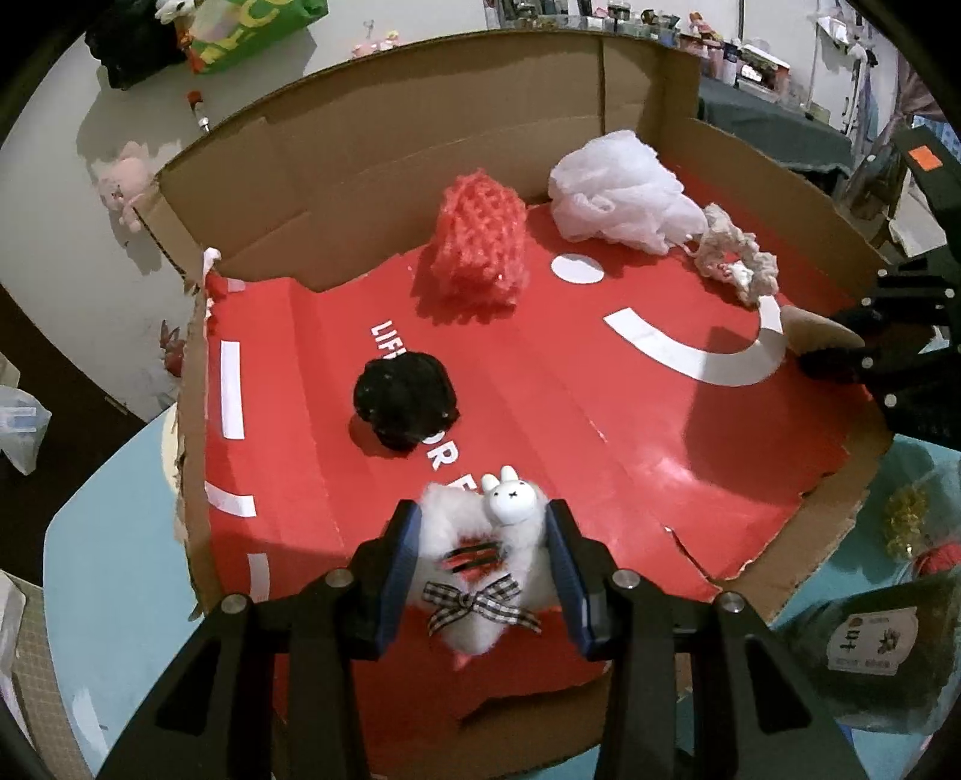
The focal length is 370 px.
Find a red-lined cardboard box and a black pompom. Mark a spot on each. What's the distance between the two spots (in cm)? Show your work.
Red-lined cardboard box: at (601, 384), depth ≈ 16.0 cm
Black pompom: at (406, 399), depth ≈ 13.5 cm
Gap in the image plane ≈ 8.2 cm
Depth gap = 16.0 - 13.5 = 2.5 cm
Distance = √(gap in the image plane² + depth gap²) = √(8.2² + 2.5²) = 8.6 cm
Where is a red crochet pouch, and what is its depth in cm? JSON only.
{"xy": [481, 240], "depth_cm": 15.6}
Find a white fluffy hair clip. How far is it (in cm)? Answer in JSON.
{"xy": [481, 570], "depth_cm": 11.1}
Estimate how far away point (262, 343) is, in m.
0.161
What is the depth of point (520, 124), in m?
0.177
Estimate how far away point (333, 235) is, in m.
0.189
